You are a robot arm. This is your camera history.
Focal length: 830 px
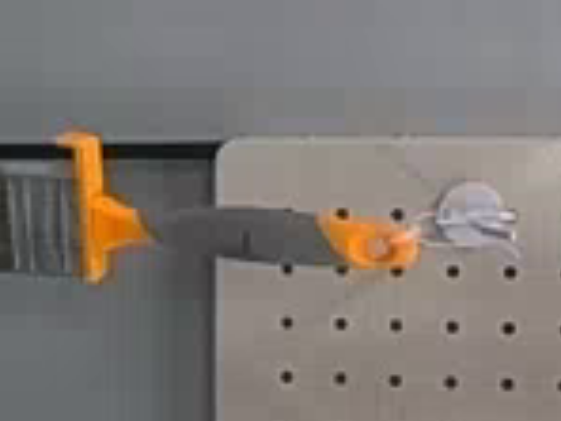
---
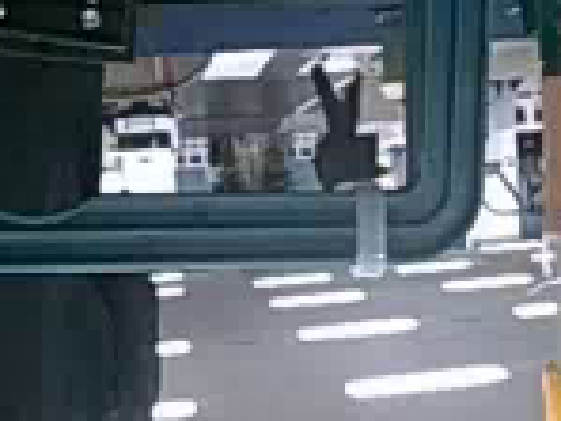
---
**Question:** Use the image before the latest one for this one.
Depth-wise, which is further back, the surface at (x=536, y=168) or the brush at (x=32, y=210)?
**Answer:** the surface at (x=536, y=168)

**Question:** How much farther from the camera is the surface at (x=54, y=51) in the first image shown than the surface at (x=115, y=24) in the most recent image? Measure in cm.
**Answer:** 24.3 cm

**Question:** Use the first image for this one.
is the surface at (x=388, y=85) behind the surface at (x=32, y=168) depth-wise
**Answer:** yes

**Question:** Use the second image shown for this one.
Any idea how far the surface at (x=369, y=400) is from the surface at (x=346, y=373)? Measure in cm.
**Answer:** 21.4 cm

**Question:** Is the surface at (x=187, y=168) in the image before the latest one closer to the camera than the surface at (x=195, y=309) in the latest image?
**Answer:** yes

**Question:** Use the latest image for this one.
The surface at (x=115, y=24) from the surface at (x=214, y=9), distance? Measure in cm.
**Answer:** 146.6 cm

